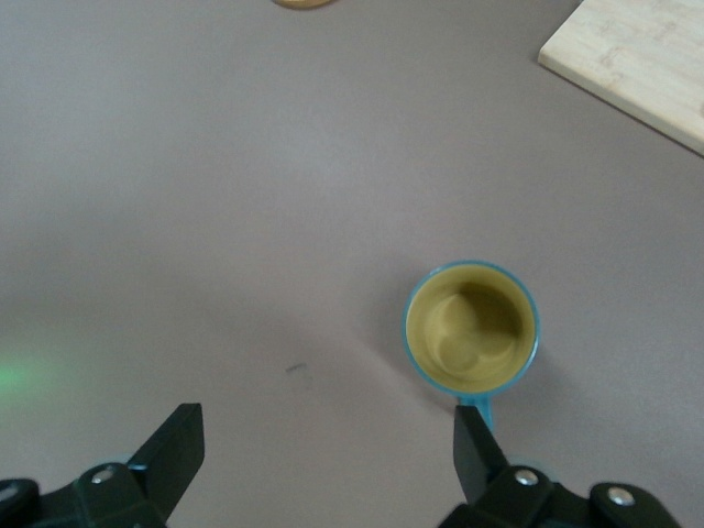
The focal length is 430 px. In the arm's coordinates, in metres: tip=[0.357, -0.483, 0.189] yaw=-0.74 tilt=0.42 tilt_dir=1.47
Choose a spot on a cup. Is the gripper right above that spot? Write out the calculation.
Cup: pixel (470, 314)
Where the gripper would land: (406, 399)
Offset right in the image ≈ 0.057 m
Offset up in the image ≈ 0.067 m
Image right, in the arm's axes = (cos(yaw), sin(yaw)) = (cos(-0.74), sin(-0.74)) = (0.738, -0.674)
Image up, in the arm's axes = (-sin(yaw), cos(yaw)) = (0.674, 0.738)
Move = offset right * image right + offset up * image up = 0.057 * (0.738, -0.674) + 0.067 * (0.674, 0.738) = (0.087, 0.011) m
Target = tip + move = (0.357, -0.483) + (0.087, 0.011) = (0.444, -0.472) m
Length of the move = sqrt(0.087^2 + 0.011^2) = 0.088 m
Lined up (within 0.02 m)? 0.088 >= 0.02, so no
